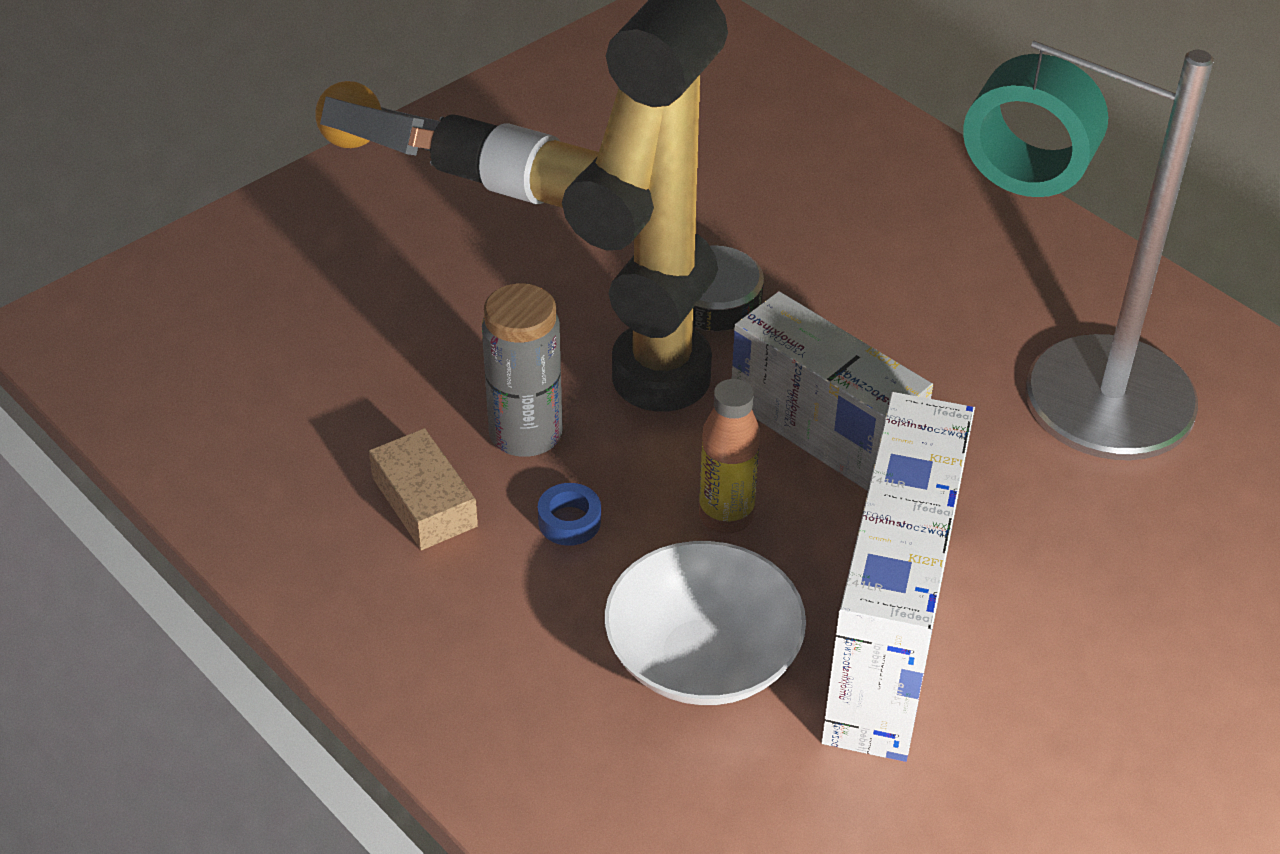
Input: I'd like the distance from the camera to the bottle at column 729, row 459. (Unit: feet)
Output: 4.9 feet.
Input: How far is the point at column 196, row 452 beyond the box at column 896, row 577 as seen from the camera? (Unit: feet)
Output: 1.0 feet.
Input: what's the real distance the bowl at column 705, row 622 to the bottle at column 729, row 459
(Unit: feet)
Output: 0.4 feet.
Input: Is the point at column 516, row 119 at a shallower depth than the bowl at column 705, row 622? Return a boolean.
Output: False
Input: What's the distance to the point at column 687, row 333 from the camera position? (Unit: feet)
Output: 5.3 feet.
